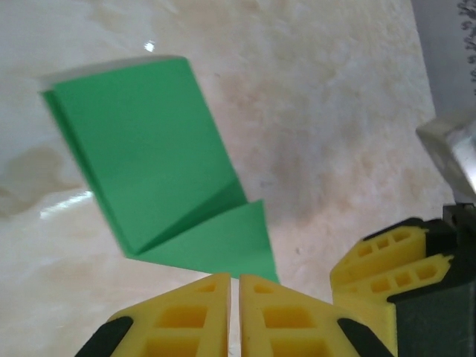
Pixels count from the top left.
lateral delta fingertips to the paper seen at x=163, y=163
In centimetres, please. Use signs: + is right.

-4.6

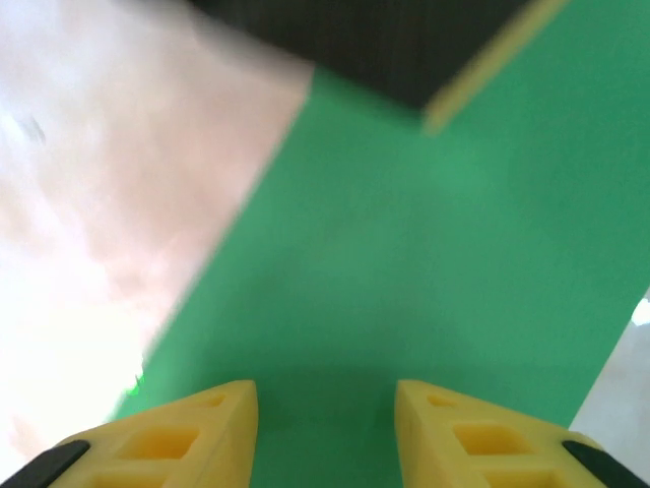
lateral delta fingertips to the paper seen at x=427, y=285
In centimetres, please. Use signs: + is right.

+2.5

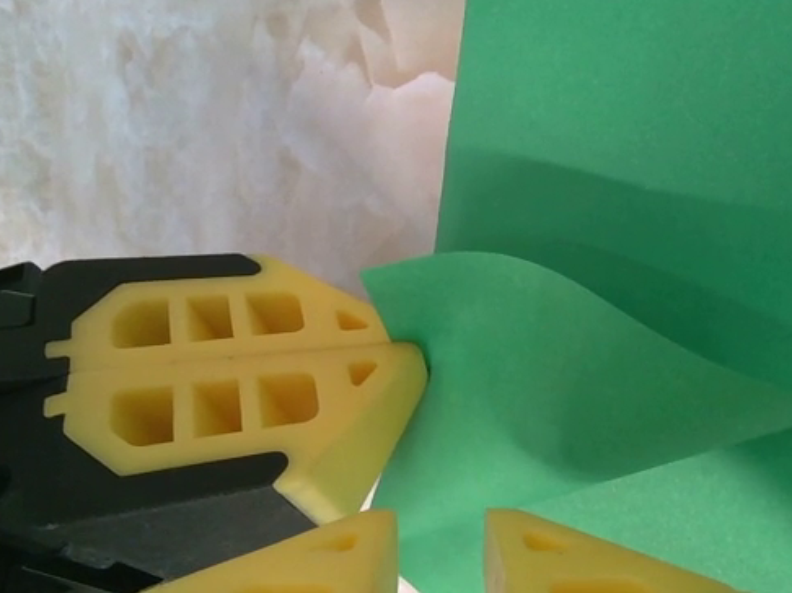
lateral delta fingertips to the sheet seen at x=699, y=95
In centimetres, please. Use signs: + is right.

+4.0

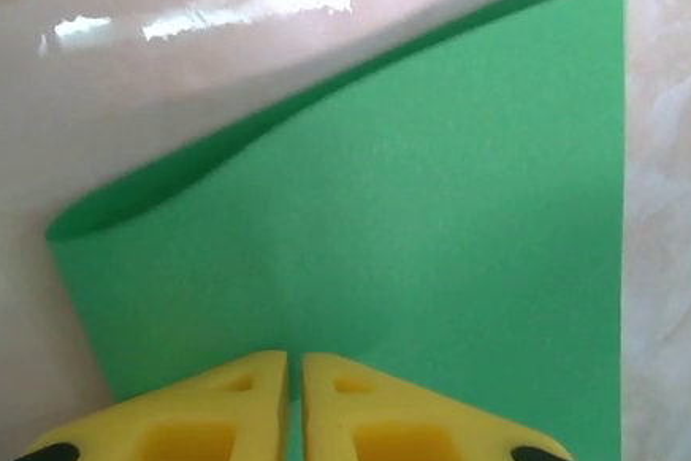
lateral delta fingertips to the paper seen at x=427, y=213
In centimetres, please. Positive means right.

+2.2

